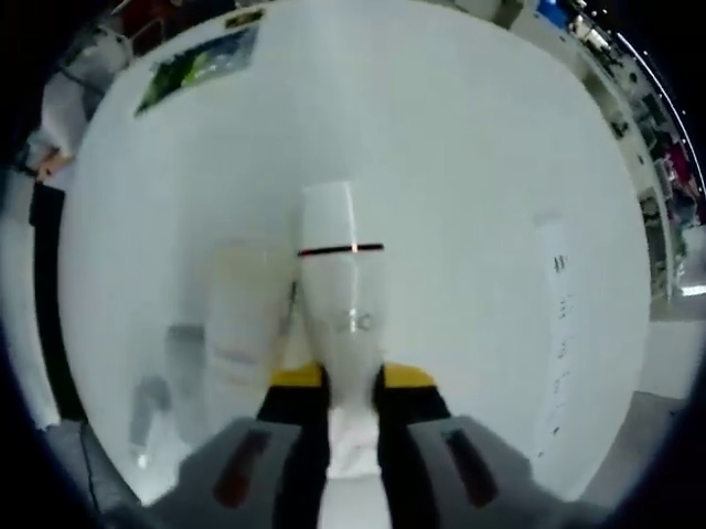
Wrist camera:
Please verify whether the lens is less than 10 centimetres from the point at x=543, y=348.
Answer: no
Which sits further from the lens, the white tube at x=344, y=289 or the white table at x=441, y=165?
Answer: the white table
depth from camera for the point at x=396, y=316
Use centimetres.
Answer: about 13.4 centimetres
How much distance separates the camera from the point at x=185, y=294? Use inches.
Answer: about 4.9 inches
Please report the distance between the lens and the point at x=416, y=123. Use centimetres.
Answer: about 15.0 centimetres
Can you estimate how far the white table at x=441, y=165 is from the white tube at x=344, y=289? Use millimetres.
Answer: about 115 millimetres
